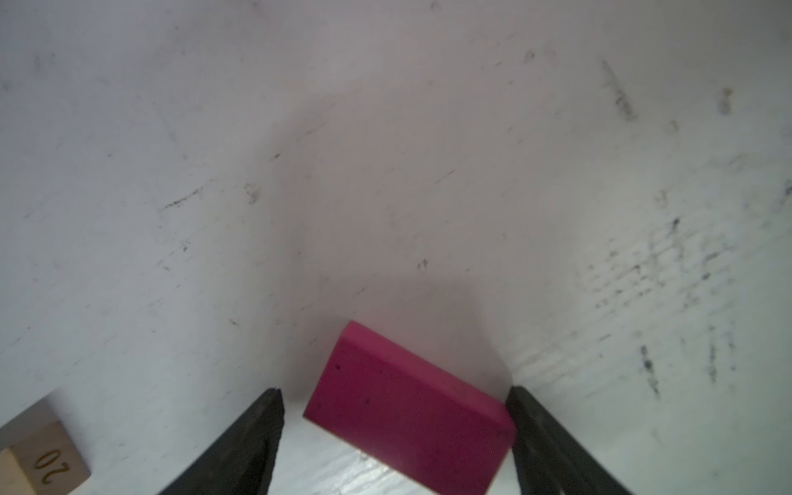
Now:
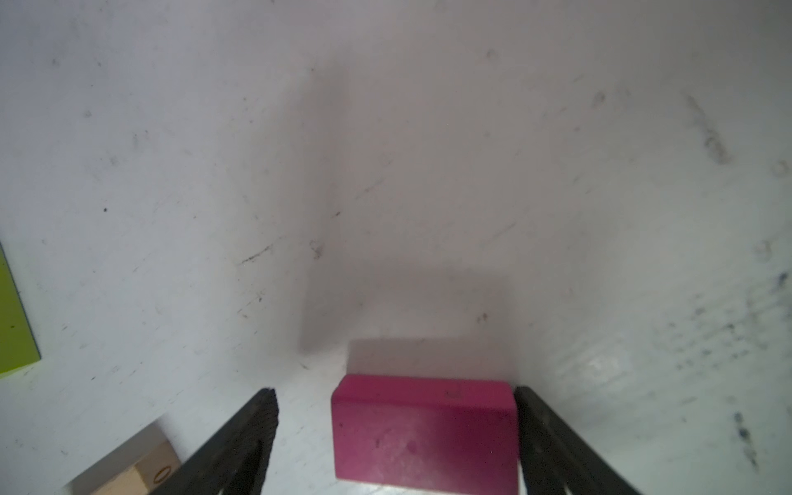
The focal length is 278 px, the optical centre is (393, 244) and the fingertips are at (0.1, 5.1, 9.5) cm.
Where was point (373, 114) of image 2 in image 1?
[317, 54]
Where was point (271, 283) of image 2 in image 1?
[198, 231]
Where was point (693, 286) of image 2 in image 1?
[606, 231]
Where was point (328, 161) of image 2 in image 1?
[267, 99]
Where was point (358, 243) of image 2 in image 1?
[298, 187]
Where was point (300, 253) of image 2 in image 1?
[233, 197]
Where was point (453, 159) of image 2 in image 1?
[397, 105]
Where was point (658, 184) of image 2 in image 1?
[579, 137]
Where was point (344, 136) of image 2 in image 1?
[286, 75]
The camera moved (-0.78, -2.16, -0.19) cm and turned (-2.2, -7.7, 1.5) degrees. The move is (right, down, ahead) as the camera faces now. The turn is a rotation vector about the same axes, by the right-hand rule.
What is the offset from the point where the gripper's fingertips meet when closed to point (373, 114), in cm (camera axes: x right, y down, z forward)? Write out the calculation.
Same point in image 1: (317, 54)
Lens distortion: small
Corrected for the turn = (317, 54) rotated by (2.2, 7.7, -1.5) degrees = (349, 45)
Parallax in y = 45 − 114 = -69 px
Pixels from centre = 45 − 244 = -199 px
Depth = (focal length × move down − pixels from centre × move ahead) / parallax = (278 × (-2.16) − (-199) × (-0.19)) / (-69) = (-600.48 − 37.81) / (-69) = -638.29 / (-69) = 9.3 cm
Right of the camera ≈ -0.7 cm
Down from the camera ≈ -4.0 cm
From the fingertips = (right, down, depth) − fingertips = (-0.7, -4.0, 9.3) − (0.1, 5.1, 9.5) = (-0.8, -9.1, -0.2) cm
Between the fingers? no
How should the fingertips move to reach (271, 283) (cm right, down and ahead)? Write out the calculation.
Same point in image 1: (198, 231)
Lens distortion: small
Corrected for the turn = (198, 231) rotated by (2.2, 7.7, -1.5) degrees = (249, 226)
Parallax in y = 226 − 283 = -57 px
Pixels from centre = 226 − 244 = -18 px
Depth = (focal length × move down − pixels from centre × move ahead) / parallax = (278 × (-2.16) − (-18) × (-0.19)) / (-57) = (-600.48 − 3.42) / (-57) = -603.9 / (-57) = 10.6 cm
Right of the camera = (x − centre x) × depth / focal length = (271 − 393) × 10.6 / 278 = -4.7 cm
Down from the camera = (y − centre y) × depth / focal length = (283 − 244) × 10.6 / 278 = 1.5 cm
From the fingertips = (right, down, depth) − fingertips = (-4.7, 1.5, 10.6) − (0.1, 5.1, 9.5) = (-4.8, -3.6, 1.1) cm
Between the fingers? no
